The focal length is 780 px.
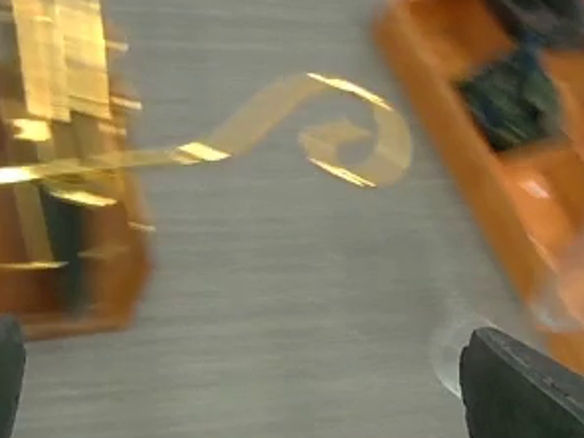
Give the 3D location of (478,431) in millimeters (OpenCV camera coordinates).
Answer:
(33, 38, 140)

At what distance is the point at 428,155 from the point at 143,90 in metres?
0.238

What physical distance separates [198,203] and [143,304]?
0.298 feet

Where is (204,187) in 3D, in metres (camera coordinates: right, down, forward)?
(-0.065, -0.023, 0.576)

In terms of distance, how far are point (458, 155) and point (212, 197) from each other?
20.3 centimetres

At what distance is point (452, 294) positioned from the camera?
0.594 meters

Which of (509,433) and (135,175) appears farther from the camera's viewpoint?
(135,175)

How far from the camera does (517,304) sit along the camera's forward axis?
1.993 ft

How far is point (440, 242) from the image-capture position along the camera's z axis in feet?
2.013

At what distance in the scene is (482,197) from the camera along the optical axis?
620 millimetres

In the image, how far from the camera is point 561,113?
0.628 meters

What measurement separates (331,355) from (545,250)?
17.8cm

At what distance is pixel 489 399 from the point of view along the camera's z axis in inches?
5.21

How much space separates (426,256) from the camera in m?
0.603

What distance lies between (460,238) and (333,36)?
21.0cm

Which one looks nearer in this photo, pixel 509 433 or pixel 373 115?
pixel 509 433

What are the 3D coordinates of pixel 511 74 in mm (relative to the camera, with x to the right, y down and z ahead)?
(173, -114, 627)

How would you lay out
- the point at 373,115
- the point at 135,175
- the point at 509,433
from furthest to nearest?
1. the point at 373,115
2. the point at 135,175
3. the point at 509,433

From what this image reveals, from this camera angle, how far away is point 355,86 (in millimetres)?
663

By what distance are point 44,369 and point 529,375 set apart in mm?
415

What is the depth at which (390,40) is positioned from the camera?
67.1 centimetres

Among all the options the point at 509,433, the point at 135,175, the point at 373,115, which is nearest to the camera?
the point at 509,433
